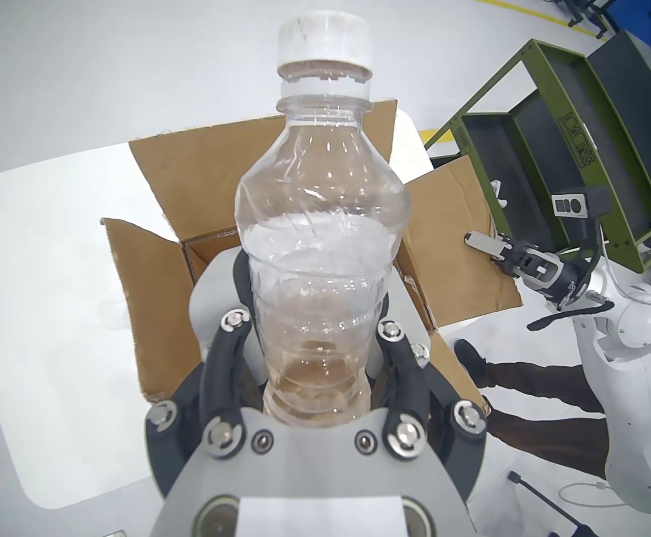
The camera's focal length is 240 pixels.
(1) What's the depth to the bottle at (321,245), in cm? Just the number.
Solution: 7.4
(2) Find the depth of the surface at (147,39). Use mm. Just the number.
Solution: 1159
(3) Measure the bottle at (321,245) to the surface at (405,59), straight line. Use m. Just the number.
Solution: 2.277
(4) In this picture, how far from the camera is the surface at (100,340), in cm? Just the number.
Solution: 39.0
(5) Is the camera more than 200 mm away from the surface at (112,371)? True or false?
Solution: true
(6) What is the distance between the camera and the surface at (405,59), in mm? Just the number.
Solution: 1655
